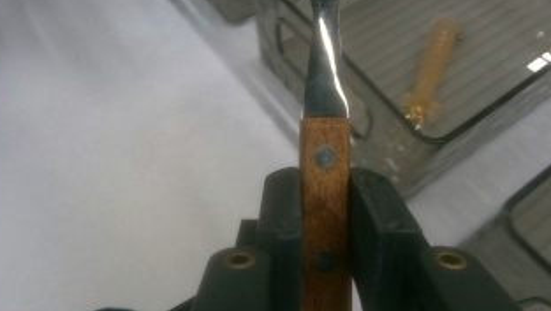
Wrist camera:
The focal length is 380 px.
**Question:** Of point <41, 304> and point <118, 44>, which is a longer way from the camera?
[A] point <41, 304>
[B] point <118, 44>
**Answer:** [B] point <118, 44>

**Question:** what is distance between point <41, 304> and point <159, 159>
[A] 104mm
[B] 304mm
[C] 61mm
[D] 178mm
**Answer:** [A] 104mm

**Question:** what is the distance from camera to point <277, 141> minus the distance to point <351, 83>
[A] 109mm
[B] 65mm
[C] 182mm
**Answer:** [B] 65mm

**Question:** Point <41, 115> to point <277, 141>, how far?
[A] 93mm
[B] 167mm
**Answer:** [B] 167mm

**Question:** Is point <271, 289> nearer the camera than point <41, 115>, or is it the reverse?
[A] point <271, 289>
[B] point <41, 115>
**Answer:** [A] point <271, 289>

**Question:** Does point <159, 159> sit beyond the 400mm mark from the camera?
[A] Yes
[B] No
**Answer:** [B] No

